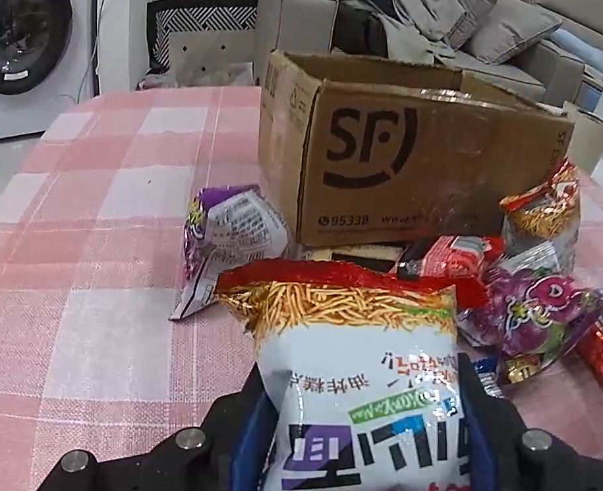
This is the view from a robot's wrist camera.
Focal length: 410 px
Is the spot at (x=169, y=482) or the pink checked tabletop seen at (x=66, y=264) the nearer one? spot at (x=169, y=482)
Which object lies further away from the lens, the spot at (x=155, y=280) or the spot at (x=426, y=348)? spot at (x=155, y=280)
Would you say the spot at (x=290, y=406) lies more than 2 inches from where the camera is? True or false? True.
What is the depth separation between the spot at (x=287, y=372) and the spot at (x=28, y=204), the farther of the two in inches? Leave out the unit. 10.4
